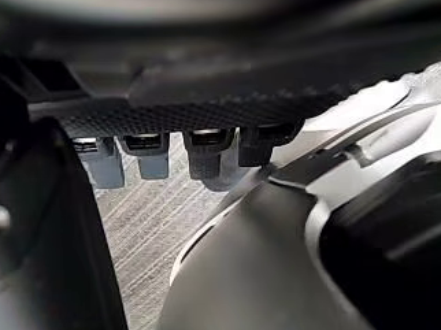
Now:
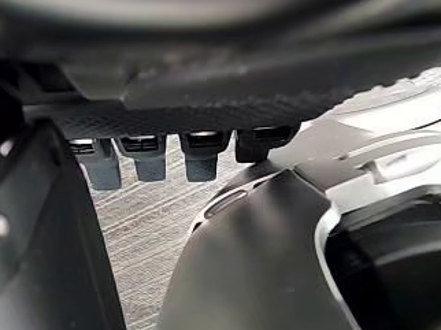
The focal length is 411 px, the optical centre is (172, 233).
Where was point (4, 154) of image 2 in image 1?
on the gripper
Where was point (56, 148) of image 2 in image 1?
on the gripper
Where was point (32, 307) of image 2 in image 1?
on the gripper
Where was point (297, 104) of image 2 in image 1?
on the gripper
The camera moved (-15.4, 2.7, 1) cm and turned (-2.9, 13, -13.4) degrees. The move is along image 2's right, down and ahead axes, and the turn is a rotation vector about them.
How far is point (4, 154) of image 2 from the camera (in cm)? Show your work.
Match in image 1: it moves with the camera, so can't triangulate
Depth ≈ 5.5 cm
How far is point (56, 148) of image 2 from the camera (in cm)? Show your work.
Match in image 1: it moves with the camera, so can't triangulate
Depth ≈ 6.5 cm
